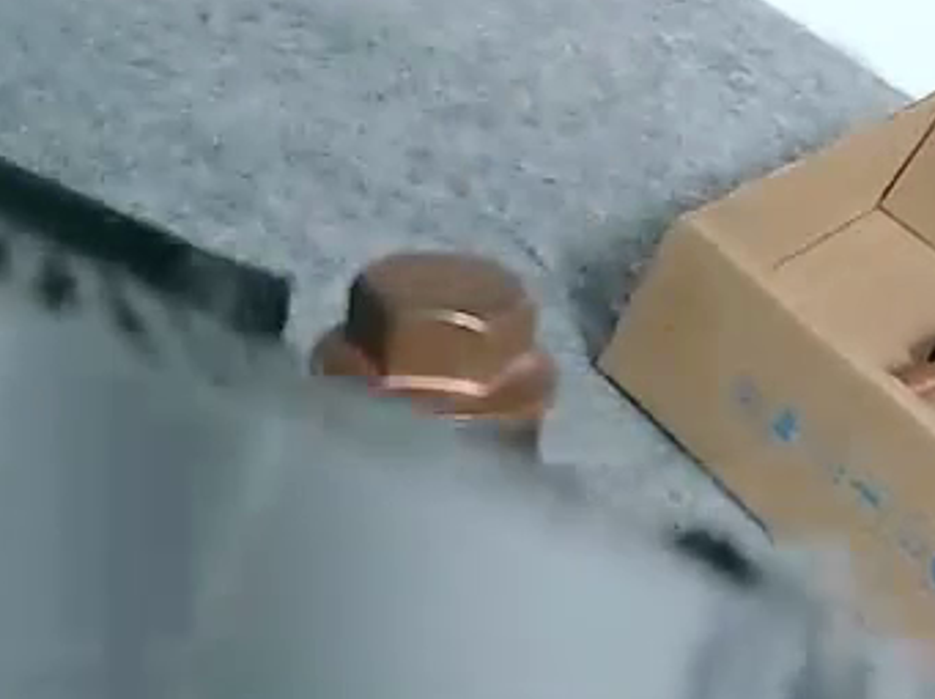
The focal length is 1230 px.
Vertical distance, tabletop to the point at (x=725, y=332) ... 37 millimetres
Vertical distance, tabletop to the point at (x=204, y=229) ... 0 millimetres
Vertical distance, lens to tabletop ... 200 millimetres
